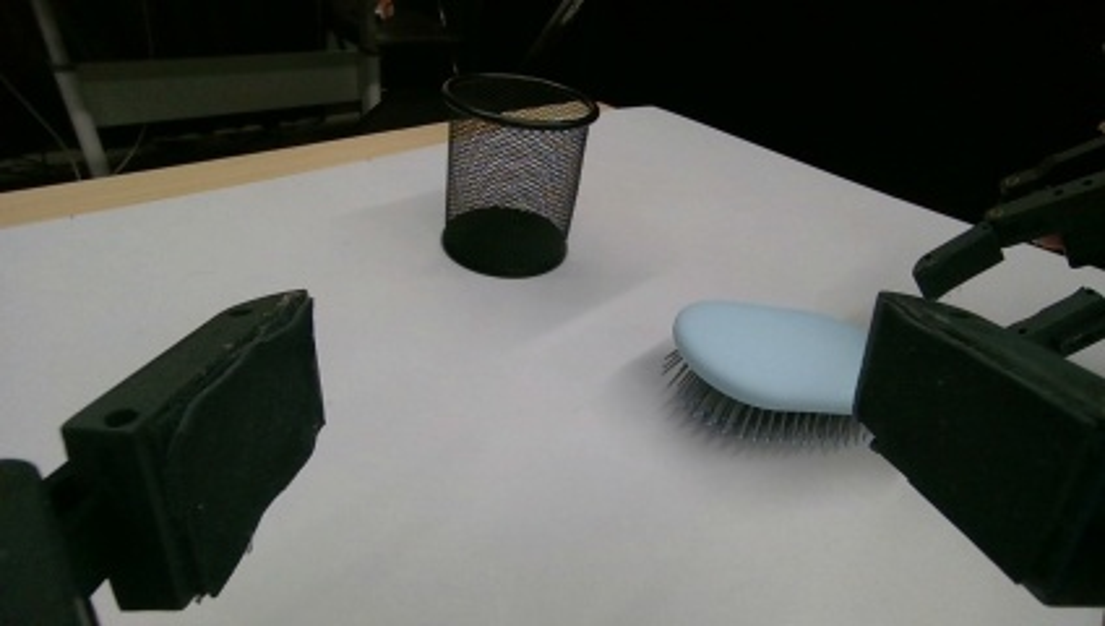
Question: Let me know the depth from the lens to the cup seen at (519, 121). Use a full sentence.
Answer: The cup seen at (519, 121) lies at roughly 28.9 cm from the camera.

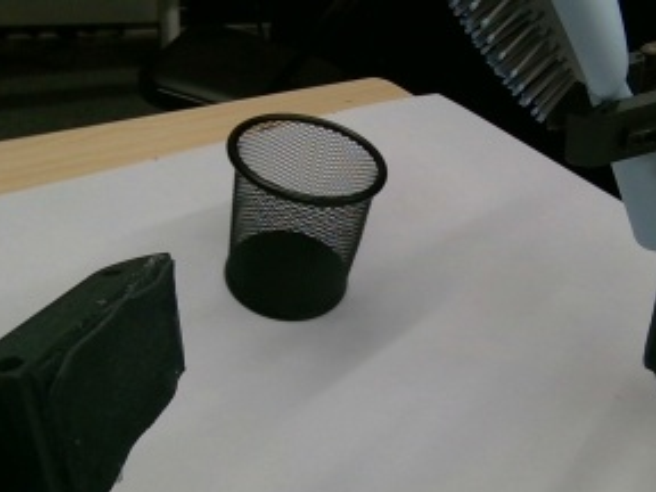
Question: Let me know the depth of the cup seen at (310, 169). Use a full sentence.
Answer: The cup seen at (310, 169) lies at roughly 33.2 cm from the camera.

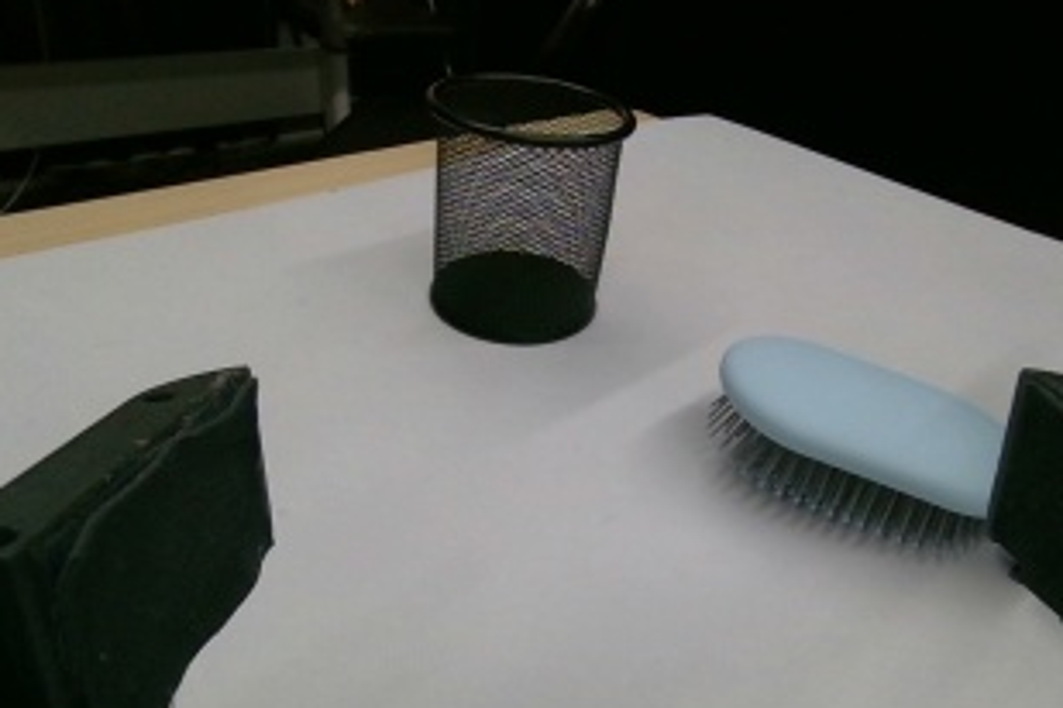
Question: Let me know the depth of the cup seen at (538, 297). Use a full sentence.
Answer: The cup seen at (538, 297) lies at roughly 33.6 cm from the camera.

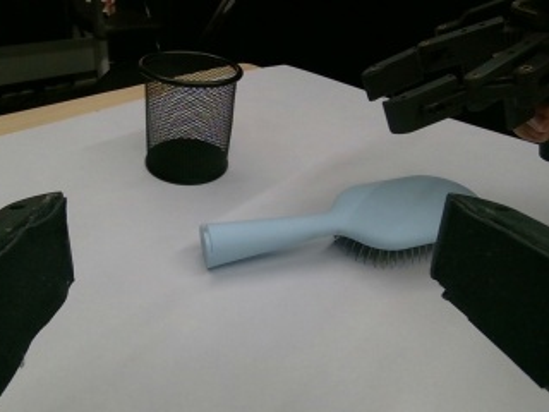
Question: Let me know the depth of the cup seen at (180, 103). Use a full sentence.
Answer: The cup seen at (180, 103) lies at roughly 30.2 cm from the camera.

